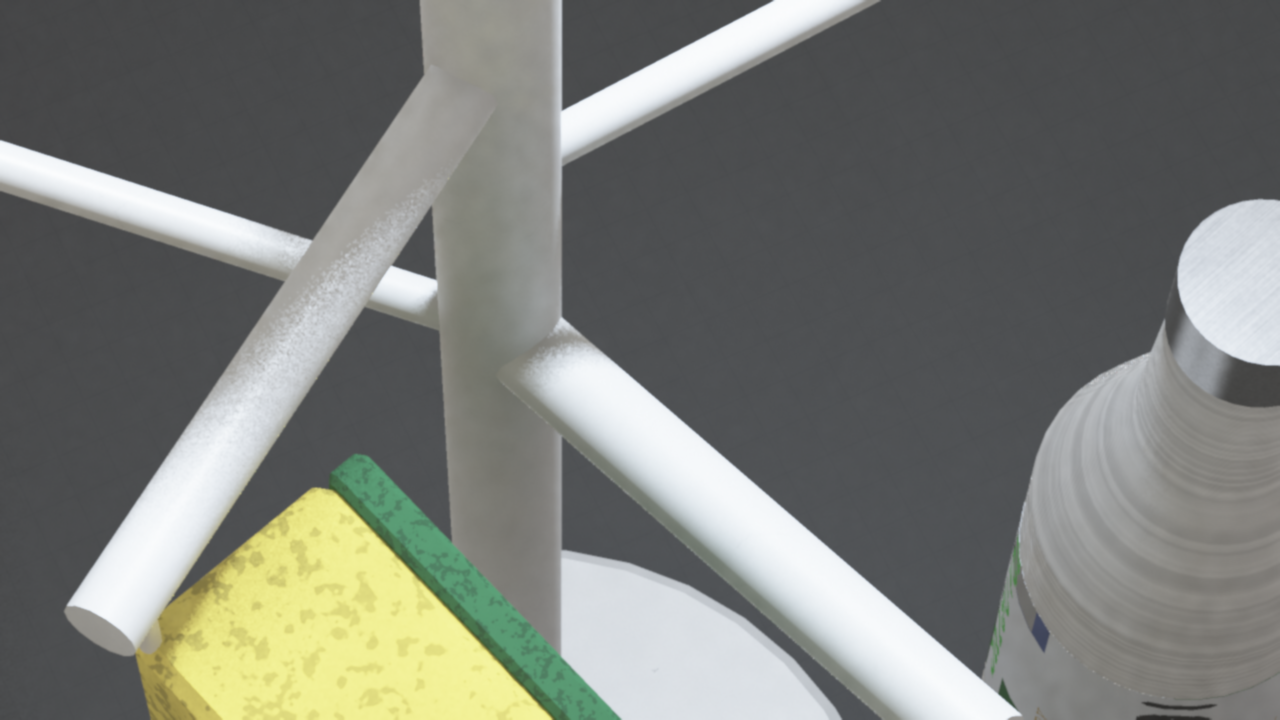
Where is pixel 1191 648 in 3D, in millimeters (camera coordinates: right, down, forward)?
(99, 52, 796)

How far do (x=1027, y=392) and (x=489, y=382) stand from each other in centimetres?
33.7

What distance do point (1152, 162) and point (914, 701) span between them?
40.6cm

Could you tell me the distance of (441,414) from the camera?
3.166ft

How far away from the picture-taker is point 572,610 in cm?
93.2

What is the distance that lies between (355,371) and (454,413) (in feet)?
0.99

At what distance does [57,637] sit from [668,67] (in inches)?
14.73

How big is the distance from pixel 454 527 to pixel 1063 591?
14.0 cm

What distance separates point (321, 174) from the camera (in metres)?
0.99

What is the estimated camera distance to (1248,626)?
0.79m

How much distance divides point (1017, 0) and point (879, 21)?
0.03m

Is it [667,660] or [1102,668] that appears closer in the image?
[1102,668]

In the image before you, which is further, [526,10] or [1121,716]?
[1121,716]

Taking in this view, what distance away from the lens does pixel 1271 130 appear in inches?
39.26

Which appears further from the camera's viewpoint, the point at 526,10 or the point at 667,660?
the point at 667,660

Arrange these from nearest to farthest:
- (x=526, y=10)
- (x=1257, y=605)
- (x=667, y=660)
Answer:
(x=526, y=10), (x=1257, y=605), (x=667, y=660)

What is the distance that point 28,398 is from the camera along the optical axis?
0.96 meters

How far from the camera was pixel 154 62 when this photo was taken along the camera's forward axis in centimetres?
100.0

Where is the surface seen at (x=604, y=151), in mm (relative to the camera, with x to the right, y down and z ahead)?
(-8, -47, 992)

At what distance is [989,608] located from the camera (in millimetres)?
948

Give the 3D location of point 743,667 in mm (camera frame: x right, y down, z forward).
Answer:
(22, 64, 927)

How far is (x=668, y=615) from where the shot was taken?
931 mm

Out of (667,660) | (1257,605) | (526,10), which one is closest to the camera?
(526,10)
